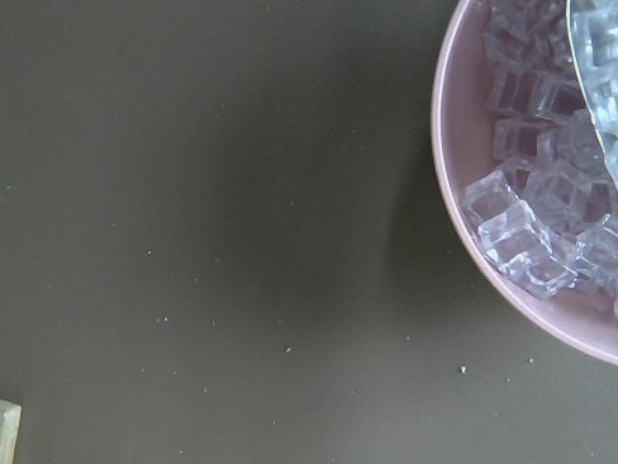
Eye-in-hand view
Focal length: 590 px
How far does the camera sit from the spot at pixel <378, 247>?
about 0.332 m

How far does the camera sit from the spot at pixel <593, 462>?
about 0.323 m

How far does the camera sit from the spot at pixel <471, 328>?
about 0.328 m

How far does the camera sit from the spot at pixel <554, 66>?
about 0.275 m

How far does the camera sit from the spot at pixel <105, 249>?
about 0.347 m

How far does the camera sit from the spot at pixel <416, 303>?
about 0.331 m

